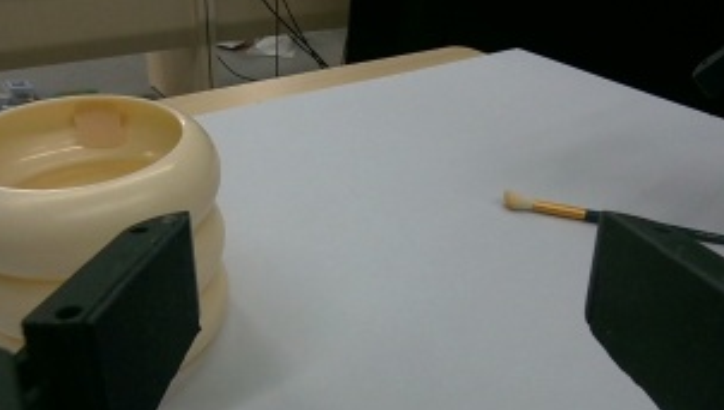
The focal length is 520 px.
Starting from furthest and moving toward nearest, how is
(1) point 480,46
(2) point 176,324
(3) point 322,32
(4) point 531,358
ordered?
(3) point 322,32, (1) point 480,46, (4) point 531,358, (2) point 176,324

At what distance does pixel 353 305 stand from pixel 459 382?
0.215 ft

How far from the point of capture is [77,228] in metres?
0.162

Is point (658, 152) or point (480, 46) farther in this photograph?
point (480, 46)

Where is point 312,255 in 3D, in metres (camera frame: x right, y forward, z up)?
(-0.029, 0.303, -0.029)

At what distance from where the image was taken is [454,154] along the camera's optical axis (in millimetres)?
430

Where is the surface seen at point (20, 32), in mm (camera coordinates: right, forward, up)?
(-890, 1329, 450)

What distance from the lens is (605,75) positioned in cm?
105.1

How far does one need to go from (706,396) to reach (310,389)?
17.4cm

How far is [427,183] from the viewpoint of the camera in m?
0.386

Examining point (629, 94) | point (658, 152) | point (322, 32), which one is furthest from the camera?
point (322, 32)

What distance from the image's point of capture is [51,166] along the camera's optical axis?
0.230 m

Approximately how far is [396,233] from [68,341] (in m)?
0.272

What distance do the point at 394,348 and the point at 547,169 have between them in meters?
0.241

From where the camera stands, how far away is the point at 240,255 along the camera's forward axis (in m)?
0.296

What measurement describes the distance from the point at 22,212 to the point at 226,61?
7.527 feet

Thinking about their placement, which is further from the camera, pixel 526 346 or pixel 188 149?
pixel 526 346

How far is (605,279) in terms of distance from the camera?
9.7 cm

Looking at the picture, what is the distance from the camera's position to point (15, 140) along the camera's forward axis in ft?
0.697

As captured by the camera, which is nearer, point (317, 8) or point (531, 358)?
point (531, 358)

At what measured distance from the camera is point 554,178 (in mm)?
411

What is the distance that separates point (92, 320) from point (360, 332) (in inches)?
7.96

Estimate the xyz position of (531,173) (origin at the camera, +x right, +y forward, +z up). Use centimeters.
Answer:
(13.3, 41.3, 2.5)
